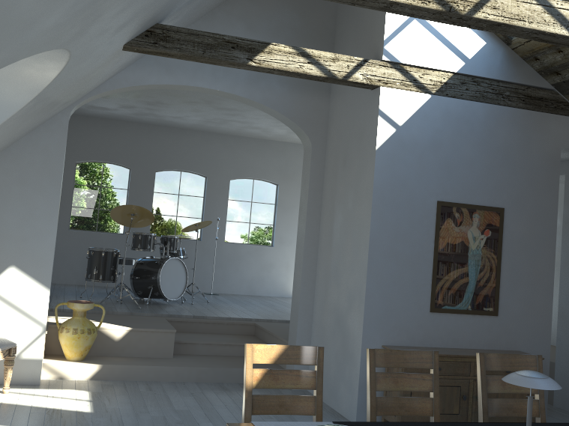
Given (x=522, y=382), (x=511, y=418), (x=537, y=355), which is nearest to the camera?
(x=522, y=382)

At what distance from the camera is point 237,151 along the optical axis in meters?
12.4

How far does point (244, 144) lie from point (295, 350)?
348 inches

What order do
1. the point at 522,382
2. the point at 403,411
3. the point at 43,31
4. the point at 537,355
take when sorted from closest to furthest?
the point at 522,382 < the point at 43,31 < the point at 403,411 < the point at 537,355

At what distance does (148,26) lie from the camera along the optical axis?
214 inches

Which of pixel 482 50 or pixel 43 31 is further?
pixel 482 50

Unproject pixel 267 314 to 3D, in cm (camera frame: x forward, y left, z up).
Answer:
(959, 25, -145)

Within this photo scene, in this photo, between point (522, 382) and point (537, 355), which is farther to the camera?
point (537, 355)

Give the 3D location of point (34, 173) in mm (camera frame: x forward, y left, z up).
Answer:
(6407, 2441, 387)

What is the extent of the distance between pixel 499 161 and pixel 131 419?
13.7 ft

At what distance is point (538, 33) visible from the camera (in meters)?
4.41

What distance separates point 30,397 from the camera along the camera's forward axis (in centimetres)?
593

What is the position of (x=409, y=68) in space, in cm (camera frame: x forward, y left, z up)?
(628, -118, 137)

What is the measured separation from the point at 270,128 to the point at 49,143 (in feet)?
17.3

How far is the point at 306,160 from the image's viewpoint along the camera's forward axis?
7.42 meters

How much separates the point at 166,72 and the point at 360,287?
2.95 metres

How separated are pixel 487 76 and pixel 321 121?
1.80 metres

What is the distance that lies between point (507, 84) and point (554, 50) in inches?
21.1

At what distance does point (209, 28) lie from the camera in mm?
6960

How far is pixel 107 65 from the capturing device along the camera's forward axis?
19.2 ft

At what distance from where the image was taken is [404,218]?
6.22 m

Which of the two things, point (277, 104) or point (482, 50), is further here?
point (277, 104)

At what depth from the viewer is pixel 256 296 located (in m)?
12.2
